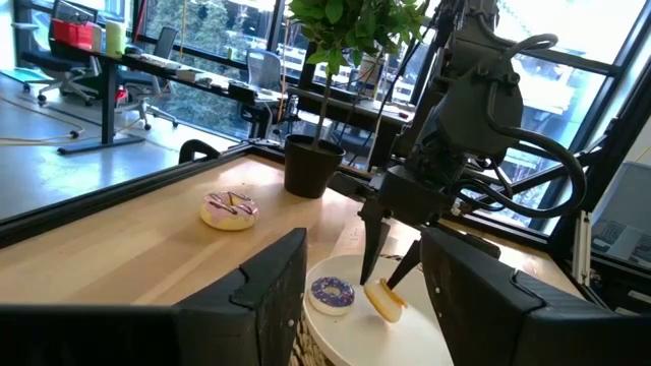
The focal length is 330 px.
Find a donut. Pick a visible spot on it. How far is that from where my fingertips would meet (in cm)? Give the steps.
Where the fingertips would meet: pixel (359, 244), depth ≈ 11.0 cm
Donut: pixel (229, 209), depth ≈ 43.2 cm
Forward = object depth − fingertip depth = 43.2 − 11.0 = 32.2 cm
Right of the fingertips ≈ -14.0 cm
Down from the fingertips ≈ 1.1 cm
Straight-line distance = √(forward² + right² + down²) = √(32.2² + (-14.0)² + 1.1²) = 35.1 cm
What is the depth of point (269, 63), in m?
2.733
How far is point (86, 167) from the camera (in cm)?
212.5
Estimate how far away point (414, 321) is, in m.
0.341
